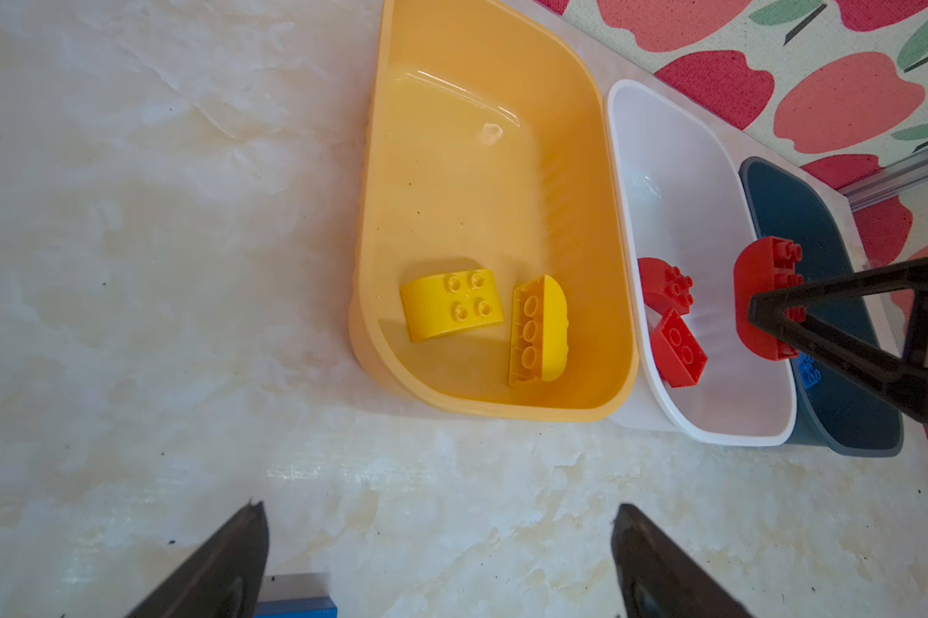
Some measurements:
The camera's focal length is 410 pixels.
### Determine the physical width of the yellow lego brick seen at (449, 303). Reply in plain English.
It measures about 3 cm.

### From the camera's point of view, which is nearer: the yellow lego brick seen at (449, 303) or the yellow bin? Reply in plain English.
The yellow lego brick is closer.

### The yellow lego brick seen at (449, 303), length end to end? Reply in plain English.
I make the yellow lego brick seen at (449, 303) about 6 cm.

